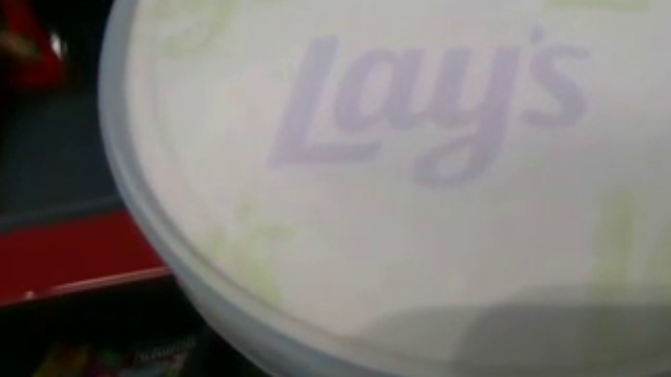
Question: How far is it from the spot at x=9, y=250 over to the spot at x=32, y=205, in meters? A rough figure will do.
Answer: The distance is about 0.03m.

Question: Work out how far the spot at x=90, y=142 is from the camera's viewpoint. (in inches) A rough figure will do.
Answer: About 18in.

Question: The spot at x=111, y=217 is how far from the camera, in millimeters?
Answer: The spot at x=111, y=217 sits about 383mm away.

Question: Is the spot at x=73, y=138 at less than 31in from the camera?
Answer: yes

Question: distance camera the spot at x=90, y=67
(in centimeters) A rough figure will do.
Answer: I'd estimate 53cm.

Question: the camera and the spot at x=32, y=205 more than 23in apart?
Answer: no

